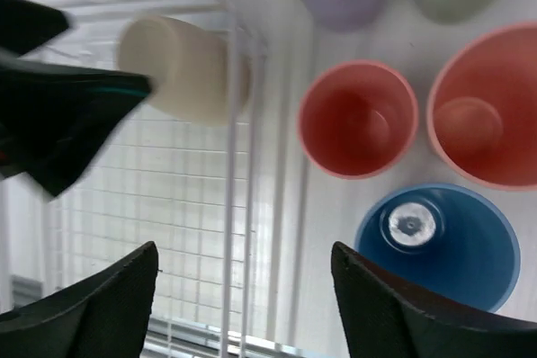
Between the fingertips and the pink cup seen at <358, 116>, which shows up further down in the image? the fingertips
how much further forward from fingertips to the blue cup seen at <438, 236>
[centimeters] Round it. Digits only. 10
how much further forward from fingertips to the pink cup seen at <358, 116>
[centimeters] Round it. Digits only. 19
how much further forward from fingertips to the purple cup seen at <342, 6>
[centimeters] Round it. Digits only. 18
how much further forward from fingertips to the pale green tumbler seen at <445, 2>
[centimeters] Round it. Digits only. 18
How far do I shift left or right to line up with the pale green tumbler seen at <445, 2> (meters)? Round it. right: 0.14
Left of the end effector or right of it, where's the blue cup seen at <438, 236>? right
